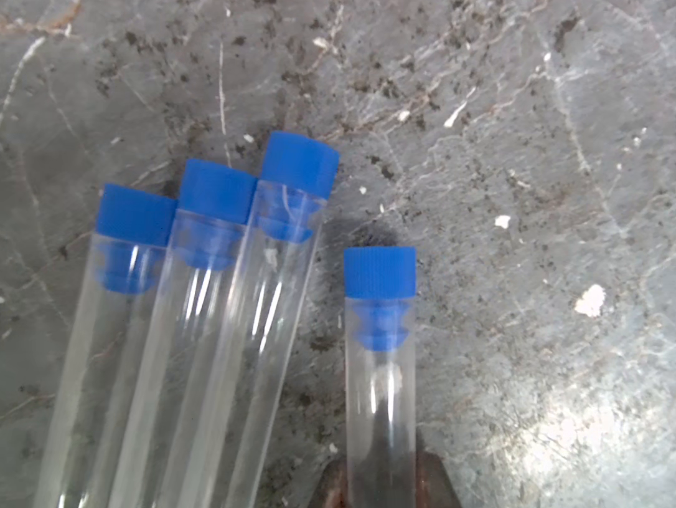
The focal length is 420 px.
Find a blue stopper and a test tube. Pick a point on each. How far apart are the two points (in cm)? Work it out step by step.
Blue stopper: at (299, 161), depth: about 9.0 cm
Test tube: at (112, 319), depth: about 9.7 cm
Difference in the image plane: about 5.5 cm
Depth difference = 9.7 - 9.0 = 0.7 cm
Straight-line distance = sqrt(difference in the image plane^2 + depth difference^2) = sqrt(5.5^2 + 0.7^2) = 5.5 cm
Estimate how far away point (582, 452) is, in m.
0.099
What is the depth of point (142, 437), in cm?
9.6
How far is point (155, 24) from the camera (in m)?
0.099
